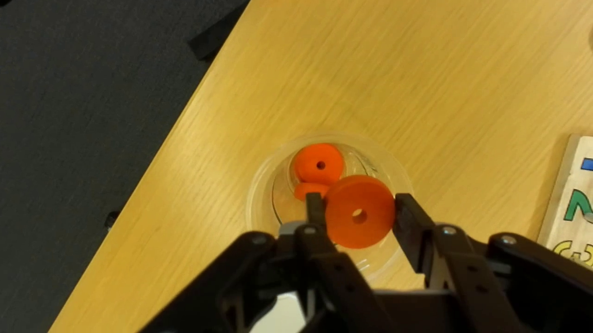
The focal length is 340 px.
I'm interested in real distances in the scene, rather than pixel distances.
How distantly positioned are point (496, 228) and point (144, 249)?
32.1 cm

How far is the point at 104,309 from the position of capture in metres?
0.328

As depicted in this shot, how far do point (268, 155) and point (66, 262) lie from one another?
155.1 centimetres

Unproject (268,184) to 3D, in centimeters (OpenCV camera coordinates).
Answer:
(-2.7, 1.4, 29.9)

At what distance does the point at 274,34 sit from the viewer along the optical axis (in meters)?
0.272

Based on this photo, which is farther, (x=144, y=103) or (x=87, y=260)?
(x=87, y=260)

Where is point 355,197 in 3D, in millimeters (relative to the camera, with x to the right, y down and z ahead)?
(27, 14, 164)

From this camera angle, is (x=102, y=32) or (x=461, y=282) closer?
(x=461, y=282)

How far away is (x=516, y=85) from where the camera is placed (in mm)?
280

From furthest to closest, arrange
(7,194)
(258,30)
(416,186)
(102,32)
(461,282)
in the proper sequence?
(7,194) → (102,32) → (416,186) → (258,30) → (461,282)

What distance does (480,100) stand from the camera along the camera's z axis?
0.927ft

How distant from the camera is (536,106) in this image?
28.3 centimetres

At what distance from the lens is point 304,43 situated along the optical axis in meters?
0.274

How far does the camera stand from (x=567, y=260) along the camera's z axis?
0.358ft

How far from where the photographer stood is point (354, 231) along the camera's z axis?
16.7 centimetres

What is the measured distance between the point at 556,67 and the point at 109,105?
138.9 centimetres

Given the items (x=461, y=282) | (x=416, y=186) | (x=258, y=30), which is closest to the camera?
(x=461, y=282)

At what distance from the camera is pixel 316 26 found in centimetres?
27.1

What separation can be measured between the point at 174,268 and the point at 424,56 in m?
0.289

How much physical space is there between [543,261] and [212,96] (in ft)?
0.812

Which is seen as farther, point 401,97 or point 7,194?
point 7,194

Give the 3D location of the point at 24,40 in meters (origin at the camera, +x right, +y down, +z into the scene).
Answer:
(-1.007, -0.474, 1.252)

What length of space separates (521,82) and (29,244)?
5.863 feet
